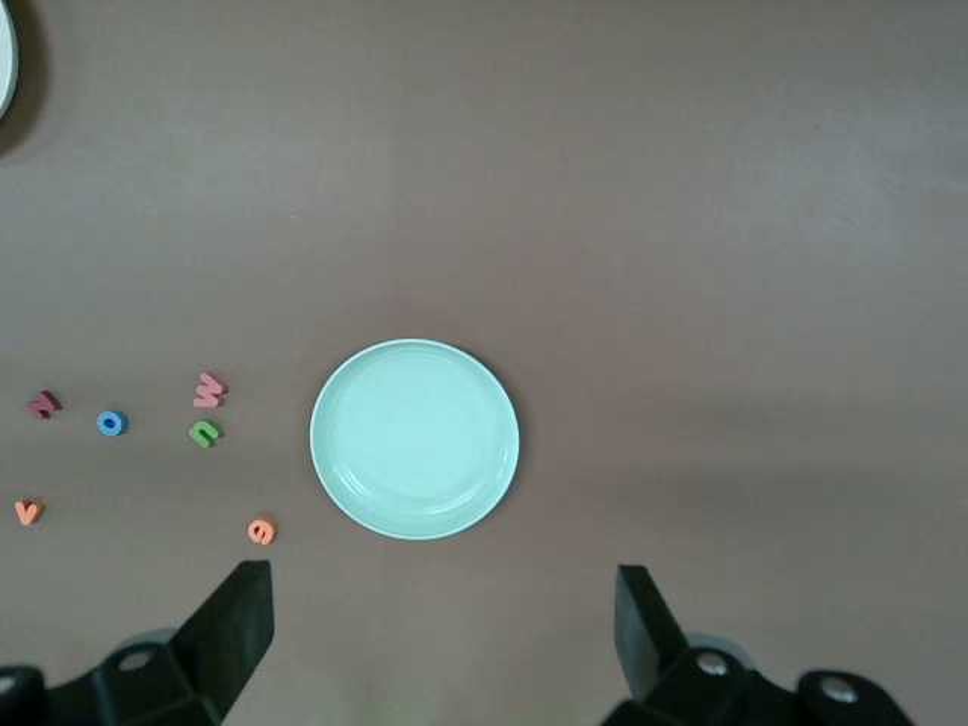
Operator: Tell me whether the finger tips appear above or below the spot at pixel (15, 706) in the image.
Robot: In the image, the finger tips are above the spot at pixel (15, 706).
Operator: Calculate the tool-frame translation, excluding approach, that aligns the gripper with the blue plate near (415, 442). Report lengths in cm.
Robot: Move the gripper 5.7 centimetres left and 6.4 centimetres down.
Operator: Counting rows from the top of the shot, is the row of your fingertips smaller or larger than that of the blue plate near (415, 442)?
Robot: The row number is larger for the fingertips.
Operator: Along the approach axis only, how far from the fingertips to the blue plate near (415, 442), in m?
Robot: 0.409 metres more.
